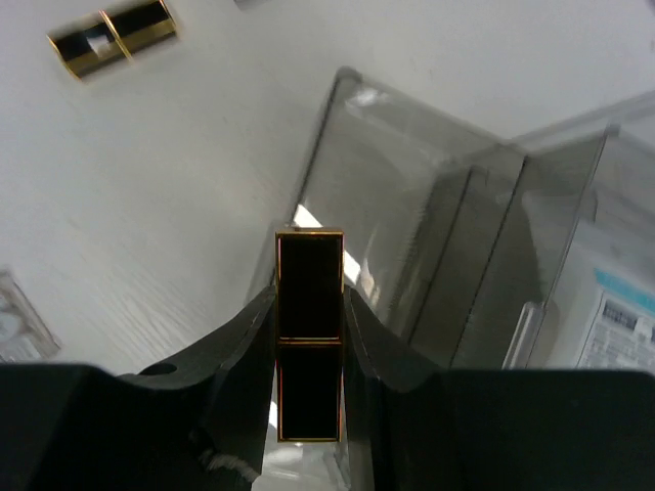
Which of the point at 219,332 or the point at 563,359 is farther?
the point at 563,359

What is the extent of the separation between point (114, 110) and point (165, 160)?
4.6 cm

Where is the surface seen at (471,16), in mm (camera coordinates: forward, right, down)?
(327, 118, -193)

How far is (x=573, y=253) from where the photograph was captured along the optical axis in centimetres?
18.2

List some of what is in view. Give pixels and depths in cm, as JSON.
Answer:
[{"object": "white-blue packet", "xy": [614, 318], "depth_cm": 18.3}]

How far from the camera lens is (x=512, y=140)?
1.119ft

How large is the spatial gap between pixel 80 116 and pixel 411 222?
0.827ft

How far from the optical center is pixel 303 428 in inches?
5.46

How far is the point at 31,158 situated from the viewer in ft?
0.868

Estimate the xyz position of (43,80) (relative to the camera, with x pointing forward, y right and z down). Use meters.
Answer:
(0.264, -0.189, -0.114)

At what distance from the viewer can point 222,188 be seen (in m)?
0.292

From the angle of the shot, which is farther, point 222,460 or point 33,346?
point 33,346

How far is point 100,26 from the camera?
0.250 metres

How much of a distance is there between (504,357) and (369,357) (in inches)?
5.06

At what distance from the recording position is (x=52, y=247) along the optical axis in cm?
27.0

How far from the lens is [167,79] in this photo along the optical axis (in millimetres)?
280

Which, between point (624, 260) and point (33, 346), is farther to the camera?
point (33, 346)

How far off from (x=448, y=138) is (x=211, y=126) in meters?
0.188
